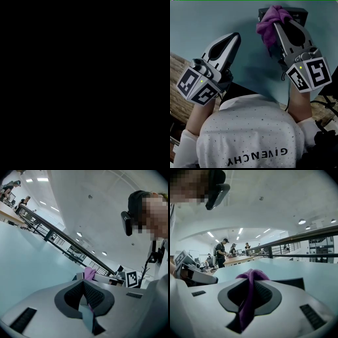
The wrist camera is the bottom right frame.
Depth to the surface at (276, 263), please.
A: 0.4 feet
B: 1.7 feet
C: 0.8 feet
B
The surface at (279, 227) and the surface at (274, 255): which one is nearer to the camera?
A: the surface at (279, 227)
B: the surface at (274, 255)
B
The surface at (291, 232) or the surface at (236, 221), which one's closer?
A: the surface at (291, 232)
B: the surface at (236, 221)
B
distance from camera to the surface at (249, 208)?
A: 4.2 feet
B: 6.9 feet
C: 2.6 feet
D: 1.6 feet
B
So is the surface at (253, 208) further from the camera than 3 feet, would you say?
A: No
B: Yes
B
